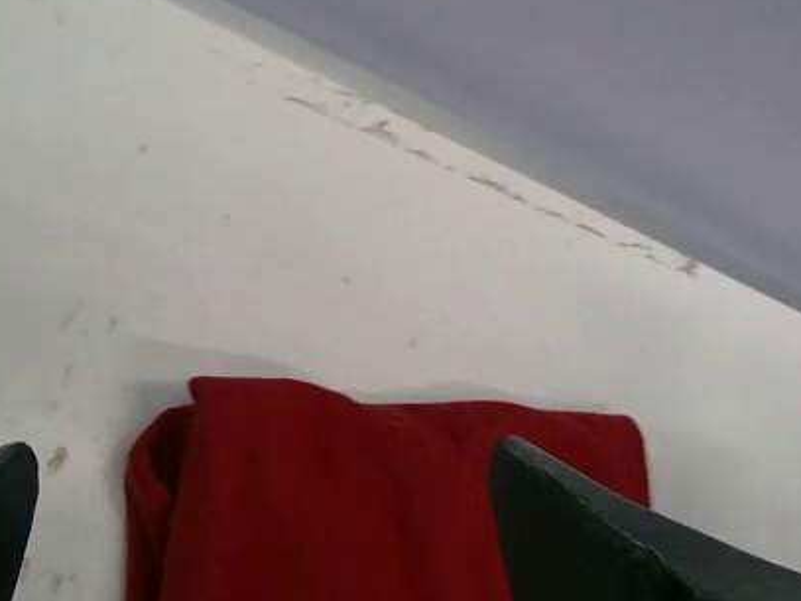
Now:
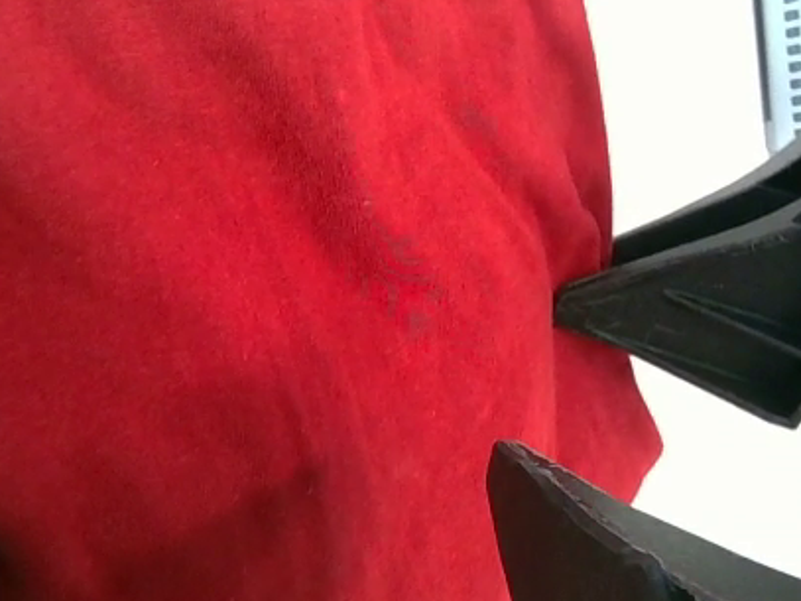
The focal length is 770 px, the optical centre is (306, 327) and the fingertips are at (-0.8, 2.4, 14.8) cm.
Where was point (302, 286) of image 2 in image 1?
[385, 600]
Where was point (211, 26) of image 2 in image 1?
[382, 455]
